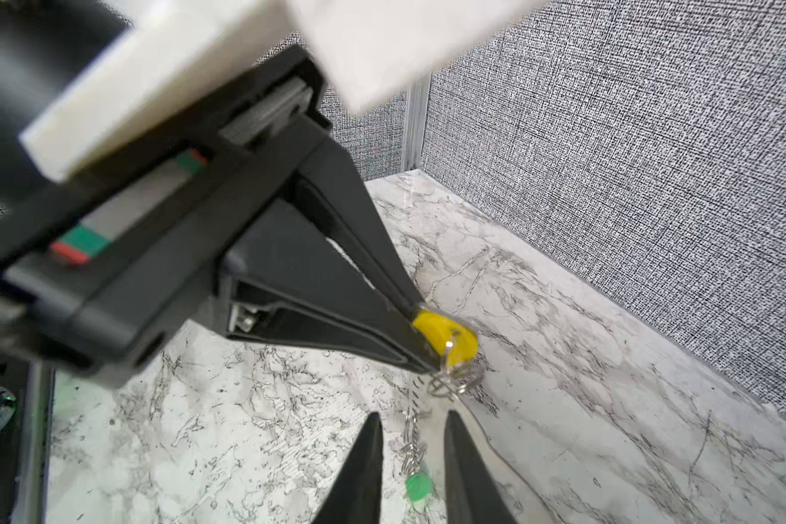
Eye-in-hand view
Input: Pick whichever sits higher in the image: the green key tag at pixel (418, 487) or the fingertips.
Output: In the image, the fingertips appear higher than the green key tag at pixel (418, 487).
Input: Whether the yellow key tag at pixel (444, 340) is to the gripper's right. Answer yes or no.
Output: Yes
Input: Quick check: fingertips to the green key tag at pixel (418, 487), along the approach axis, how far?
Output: About 10.6 cm along the axis.
